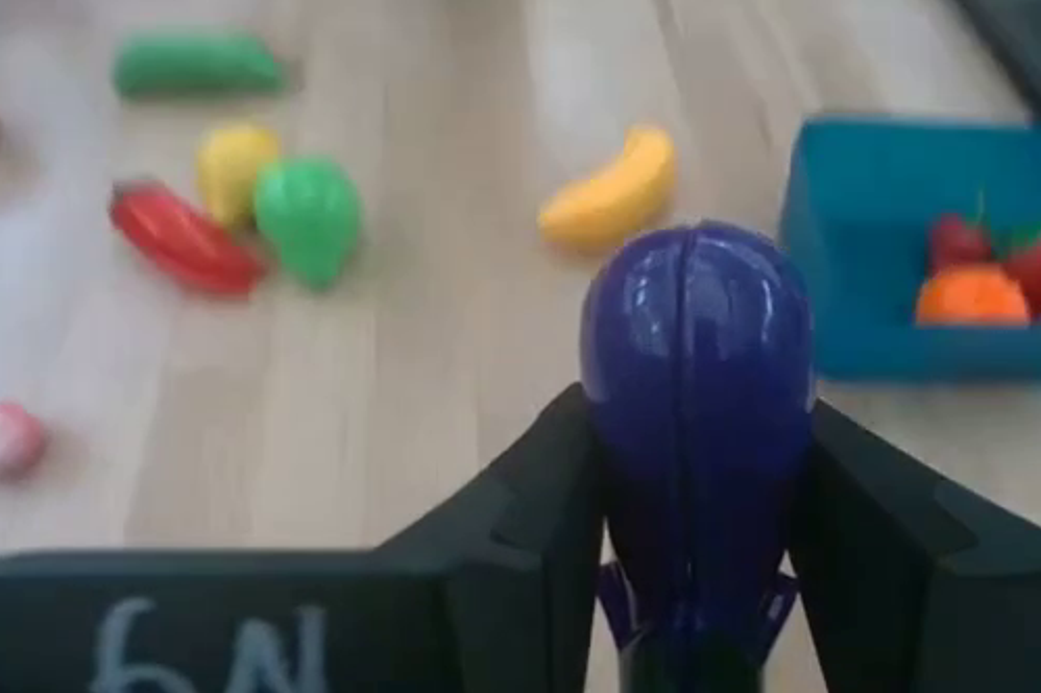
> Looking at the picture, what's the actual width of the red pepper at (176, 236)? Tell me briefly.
Width-wise, the red pepper at (176, 236) comes in at 32 millimetres.
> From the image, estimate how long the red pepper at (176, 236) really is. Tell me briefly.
The estimated length of the red pepper at (176, 236) is 81 millimetres.
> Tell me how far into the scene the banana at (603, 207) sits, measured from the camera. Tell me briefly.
The camera is separated from the banana at (603, 207) by 357 millimetres.
